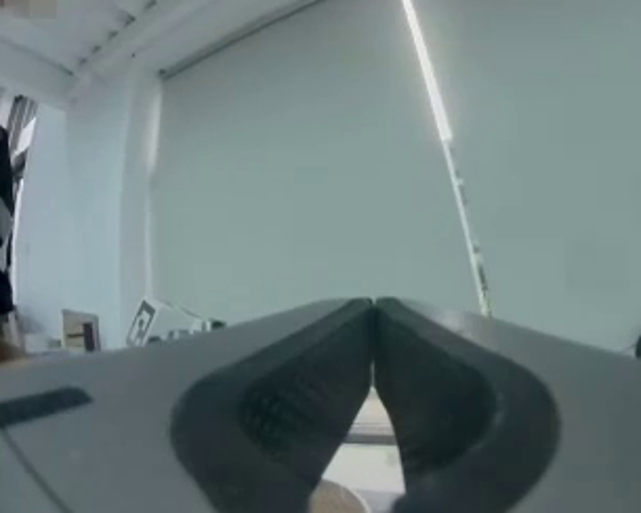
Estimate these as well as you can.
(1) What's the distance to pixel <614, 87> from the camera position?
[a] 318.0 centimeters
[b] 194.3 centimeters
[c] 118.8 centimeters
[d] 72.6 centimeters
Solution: [d] 72.6 centimeters
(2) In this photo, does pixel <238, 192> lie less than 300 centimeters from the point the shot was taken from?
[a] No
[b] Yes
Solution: [b] Yes
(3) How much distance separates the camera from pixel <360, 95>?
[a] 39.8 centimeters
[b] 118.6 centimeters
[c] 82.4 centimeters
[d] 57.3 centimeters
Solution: [b] 118.6 centimeters
